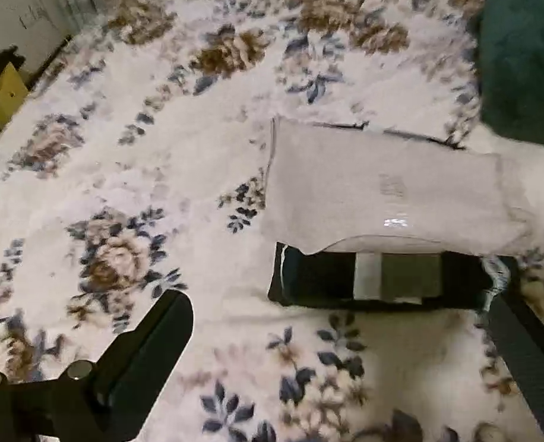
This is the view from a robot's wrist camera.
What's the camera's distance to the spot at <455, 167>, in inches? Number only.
14.2
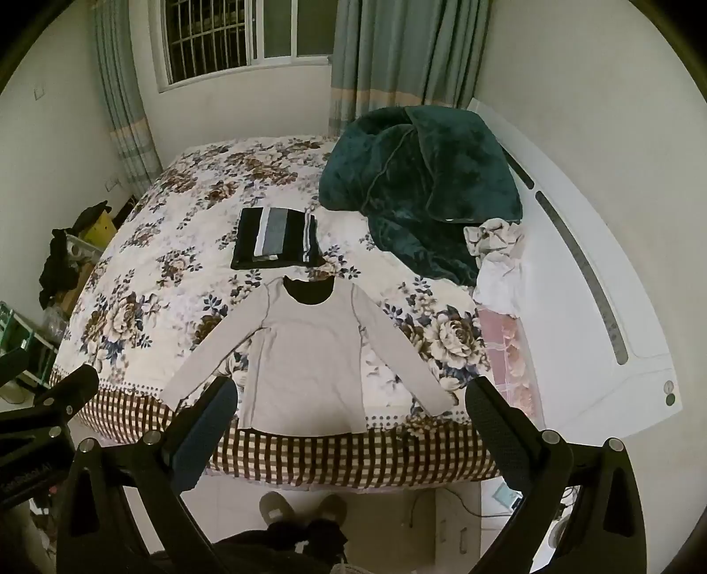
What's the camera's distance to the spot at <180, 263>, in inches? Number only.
30.1
